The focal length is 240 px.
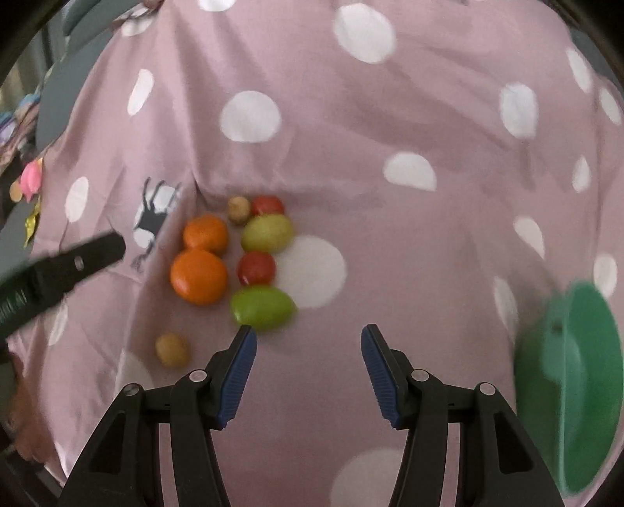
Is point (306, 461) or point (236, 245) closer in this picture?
point (306, 461)

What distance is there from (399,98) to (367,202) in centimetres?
12.3

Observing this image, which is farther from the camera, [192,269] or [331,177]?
[331,177]

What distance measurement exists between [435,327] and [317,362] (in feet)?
0.314

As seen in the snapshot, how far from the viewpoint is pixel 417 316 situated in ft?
0.569

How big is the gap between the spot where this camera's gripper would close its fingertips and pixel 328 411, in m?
0.060

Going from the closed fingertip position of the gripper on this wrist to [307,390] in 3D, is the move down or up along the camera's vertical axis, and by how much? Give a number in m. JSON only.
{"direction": "down", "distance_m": 0.046}

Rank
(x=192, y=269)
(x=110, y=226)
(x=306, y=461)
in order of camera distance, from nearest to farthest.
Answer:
(x=306, y=461)
(x=192, y=269)
(x=110, y=226)

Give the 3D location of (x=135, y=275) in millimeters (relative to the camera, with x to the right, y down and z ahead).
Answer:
(-168, 8, 187)

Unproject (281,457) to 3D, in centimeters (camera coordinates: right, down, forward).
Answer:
(-1.9, 12.3, 11.9)

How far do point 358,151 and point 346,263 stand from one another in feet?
0.448

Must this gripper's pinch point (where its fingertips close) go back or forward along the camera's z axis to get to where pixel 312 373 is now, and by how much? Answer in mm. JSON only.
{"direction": "forward", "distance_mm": 24}

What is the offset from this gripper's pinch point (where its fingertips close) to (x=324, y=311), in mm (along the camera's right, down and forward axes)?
(9, -4, 49)

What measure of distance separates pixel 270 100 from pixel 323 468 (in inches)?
13.09

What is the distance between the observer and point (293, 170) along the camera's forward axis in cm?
21.6

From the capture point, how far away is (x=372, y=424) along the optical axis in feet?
0.434

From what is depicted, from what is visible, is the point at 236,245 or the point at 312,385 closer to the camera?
the point at 312,385

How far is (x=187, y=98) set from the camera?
0.586ft

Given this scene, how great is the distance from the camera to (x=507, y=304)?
153 mm

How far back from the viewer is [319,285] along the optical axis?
0.624ft

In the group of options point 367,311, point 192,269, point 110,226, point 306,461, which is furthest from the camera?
point 110,226

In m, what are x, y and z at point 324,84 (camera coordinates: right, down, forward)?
(0.014, -0.191, 0.199)

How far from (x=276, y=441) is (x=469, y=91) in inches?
13.89

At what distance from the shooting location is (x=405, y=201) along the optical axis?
211 mm

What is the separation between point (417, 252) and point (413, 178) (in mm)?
103

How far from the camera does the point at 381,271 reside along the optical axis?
0.644 feet

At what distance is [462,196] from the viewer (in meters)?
0.244
